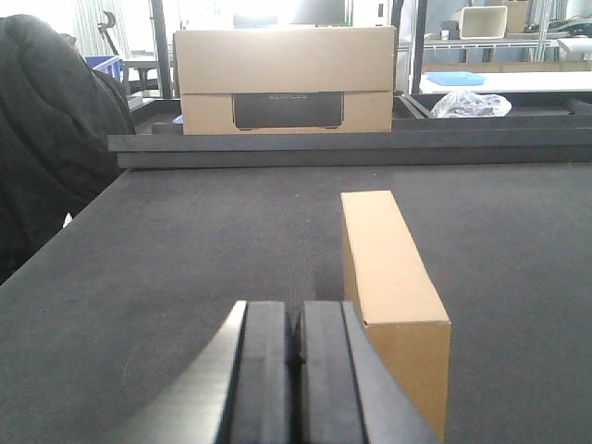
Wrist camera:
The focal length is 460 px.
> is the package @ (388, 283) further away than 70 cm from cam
Nope
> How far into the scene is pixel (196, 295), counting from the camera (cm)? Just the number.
57.8
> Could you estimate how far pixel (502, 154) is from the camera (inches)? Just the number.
40.0
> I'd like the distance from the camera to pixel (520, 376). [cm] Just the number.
44.5
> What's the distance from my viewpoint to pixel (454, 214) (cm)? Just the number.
78.9
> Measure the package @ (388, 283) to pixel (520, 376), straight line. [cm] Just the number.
22.3
